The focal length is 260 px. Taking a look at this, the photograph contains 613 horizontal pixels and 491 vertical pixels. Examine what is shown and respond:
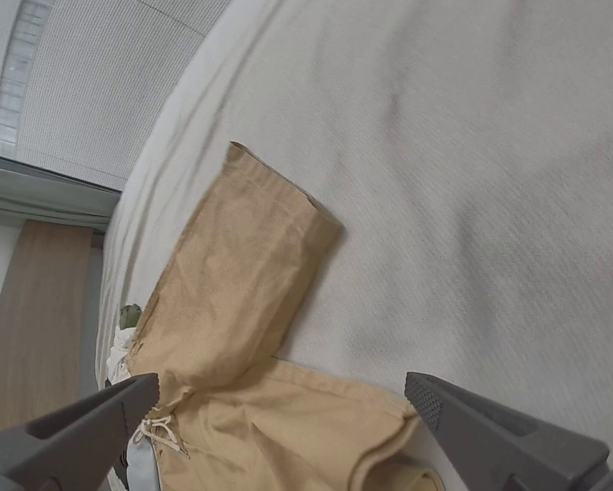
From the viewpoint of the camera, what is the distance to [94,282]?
1023 millimetres

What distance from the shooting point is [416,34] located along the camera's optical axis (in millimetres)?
177

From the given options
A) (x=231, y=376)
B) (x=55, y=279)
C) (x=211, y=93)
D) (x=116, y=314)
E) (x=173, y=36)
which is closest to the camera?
(x=231, y=376)

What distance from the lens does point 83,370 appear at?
2.507 ft

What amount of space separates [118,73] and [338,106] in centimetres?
113.6

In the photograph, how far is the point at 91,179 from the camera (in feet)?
3.48

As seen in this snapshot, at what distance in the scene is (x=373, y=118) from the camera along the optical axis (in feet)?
0.63

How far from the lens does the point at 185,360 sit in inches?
10.01

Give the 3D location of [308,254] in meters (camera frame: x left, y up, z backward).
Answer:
(-0.002, -0.006, -0.186)

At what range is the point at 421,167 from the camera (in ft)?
0.53

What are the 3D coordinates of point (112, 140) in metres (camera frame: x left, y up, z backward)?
(0.902, 0.498, -0.981)

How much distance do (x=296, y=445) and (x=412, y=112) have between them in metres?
0.24

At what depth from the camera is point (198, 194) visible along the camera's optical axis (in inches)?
15.39

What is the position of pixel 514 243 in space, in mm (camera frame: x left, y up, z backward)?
(-108, 1, -116)

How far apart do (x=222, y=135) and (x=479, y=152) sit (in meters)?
0.36

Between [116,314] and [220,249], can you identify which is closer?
[220,249]

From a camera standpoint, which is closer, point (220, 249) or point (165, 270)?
point (220, 249)

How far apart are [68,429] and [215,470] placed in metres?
0.31

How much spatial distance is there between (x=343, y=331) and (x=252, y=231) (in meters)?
0.14

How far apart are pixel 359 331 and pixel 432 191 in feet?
0.33

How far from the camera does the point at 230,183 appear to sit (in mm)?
321

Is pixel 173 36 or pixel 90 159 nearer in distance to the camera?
pixel 173 36

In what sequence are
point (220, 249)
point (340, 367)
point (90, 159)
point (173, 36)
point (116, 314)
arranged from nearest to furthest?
1. point (340, 367)
2. point (220, 249)
3. point (116, 314)
4. point (173, 36)
5. point (90, 159)
